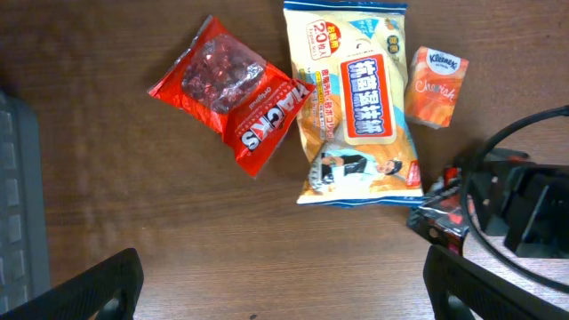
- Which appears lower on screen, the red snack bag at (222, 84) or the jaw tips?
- In the picture, the jaw tips appear lower than the red snack bag at (222, 84).
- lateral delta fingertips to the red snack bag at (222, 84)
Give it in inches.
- 2.5 inches to the left.
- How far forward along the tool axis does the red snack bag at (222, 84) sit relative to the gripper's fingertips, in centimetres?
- 23.4 centimetres more.
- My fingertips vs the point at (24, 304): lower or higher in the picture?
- In the picture, the fingertips appear higher than the point at (24, 304).
